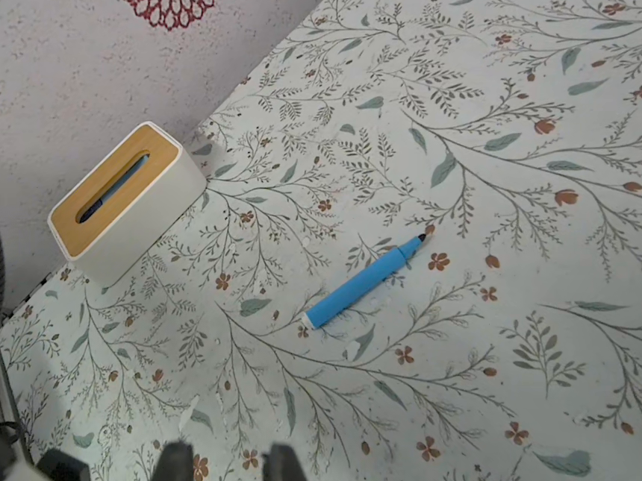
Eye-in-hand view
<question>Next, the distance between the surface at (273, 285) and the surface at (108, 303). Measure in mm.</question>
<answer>About 210 millimeters.</answer>
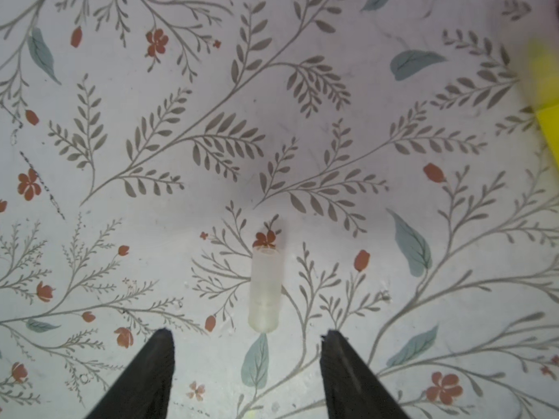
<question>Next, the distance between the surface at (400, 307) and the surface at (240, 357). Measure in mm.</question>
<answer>About 85 millimeters.</answer>
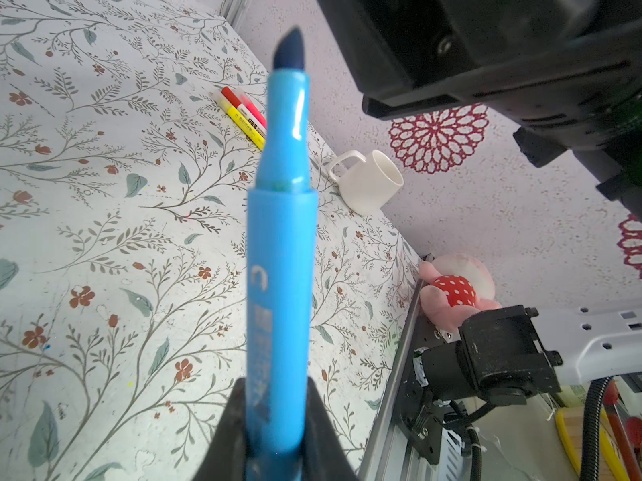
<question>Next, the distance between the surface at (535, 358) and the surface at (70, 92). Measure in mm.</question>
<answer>About 560 millimeters.</answer>
